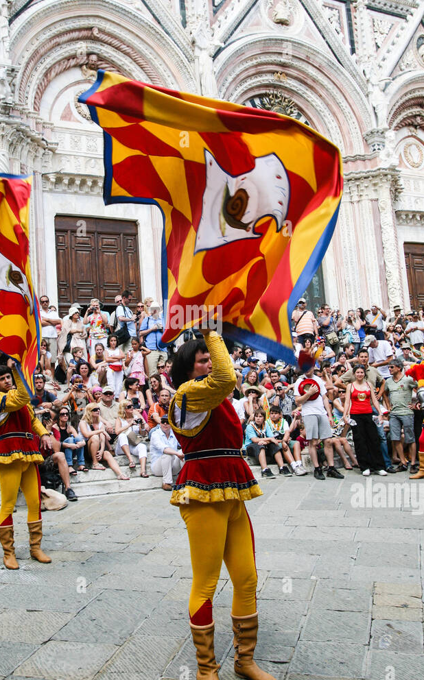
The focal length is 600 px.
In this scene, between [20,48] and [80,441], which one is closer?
[80,441]

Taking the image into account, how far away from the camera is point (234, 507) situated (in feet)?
10.6

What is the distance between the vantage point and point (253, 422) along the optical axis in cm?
956

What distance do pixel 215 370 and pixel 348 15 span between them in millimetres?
20547

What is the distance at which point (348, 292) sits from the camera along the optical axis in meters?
18.5

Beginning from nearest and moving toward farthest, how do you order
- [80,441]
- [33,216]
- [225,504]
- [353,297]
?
[225,504]
[80,441]
[33,216]
[353,297]

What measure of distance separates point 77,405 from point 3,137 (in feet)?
23.3

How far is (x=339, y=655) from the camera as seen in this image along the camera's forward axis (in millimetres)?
3279

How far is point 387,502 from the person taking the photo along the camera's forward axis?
7.02 metres

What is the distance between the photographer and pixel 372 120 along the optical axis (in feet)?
62.1

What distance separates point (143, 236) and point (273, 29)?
7.74m

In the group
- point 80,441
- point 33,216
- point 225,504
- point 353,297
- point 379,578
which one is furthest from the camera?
point 353,297

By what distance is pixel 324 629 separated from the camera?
142 inches

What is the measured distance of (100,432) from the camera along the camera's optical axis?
354 inches

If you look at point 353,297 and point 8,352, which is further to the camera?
point 353,297

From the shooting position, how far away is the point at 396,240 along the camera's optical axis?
19.0 metres

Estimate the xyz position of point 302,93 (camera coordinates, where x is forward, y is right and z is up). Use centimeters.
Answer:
(1886, 278, 762)

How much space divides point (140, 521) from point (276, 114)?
455cm

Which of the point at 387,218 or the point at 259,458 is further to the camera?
the point at 387,218

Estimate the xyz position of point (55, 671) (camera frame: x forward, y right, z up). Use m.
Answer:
(3.13, -0.83, -1.76)

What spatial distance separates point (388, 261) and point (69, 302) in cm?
968

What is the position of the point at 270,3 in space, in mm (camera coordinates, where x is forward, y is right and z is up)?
(18368, 1753, 10133)

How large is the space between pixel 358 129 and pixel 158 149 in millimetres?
17371
